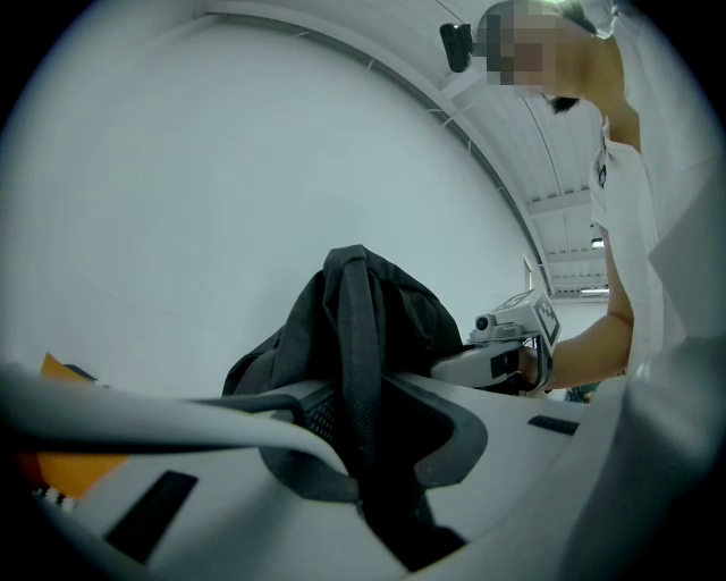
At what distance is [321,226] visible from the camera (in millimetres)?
536

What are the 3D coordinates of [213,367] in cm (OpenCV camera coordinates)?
(-40.8, 21.1, 35.4)

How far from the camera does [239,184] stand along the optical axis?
40.7 centimetres

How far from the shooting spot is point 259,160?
17.03 inches

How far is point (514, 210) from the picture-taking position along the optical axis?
173.0 cm

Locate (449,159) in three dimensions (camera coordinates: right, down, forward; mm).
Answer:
(621, -945, 984)

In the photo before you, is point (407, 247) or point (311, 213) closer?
point (311, 213)

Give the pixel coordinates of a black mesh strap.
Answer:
(360, 340)

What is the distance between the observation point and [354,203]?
60.1 cm

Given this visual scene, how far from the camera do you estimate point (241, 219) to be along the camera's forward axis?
0.414 meters

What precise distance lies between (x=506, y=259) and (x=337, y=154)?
170.6 cm

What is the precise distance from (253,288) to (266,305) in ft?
0.194

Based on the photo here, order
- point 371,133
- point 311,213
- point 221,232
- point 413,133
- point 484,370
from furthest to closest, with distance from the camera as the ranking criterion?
1. point 413,133
2. point 371,133
3. point 311,213
4. point 221,232
5. point 484,370

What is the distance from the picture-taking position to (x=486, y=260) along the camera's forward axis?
1.111 metres

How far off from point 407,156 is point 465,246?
634mm

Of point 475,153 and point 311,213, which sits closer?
point 311,213

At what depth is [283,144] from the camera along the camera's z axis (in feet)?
1.542

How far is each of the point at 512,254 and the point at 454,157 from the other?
1.199m
